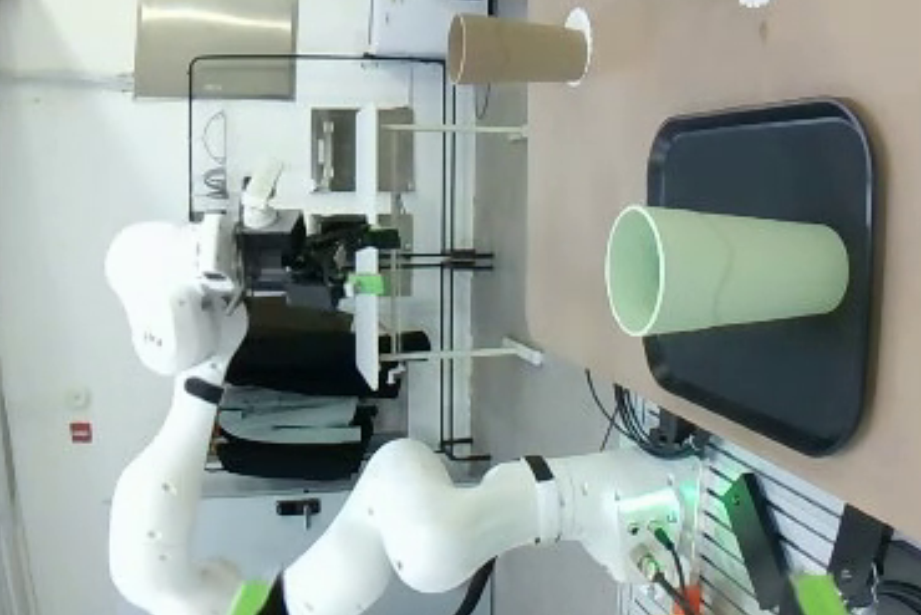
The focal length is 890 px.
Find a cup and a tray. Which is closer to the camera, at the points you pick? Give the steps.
Cup: pixel (683, 272), depth ≈ 55.1 cm
Tray: pixel (792, 160), depth ≈ 66.0 cm
Depths: 55.1 < 66.0
Closer: cup
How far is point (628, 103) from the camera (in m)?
0.94
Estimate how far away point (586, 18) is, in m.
1.04
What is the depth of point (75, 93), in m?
4.03
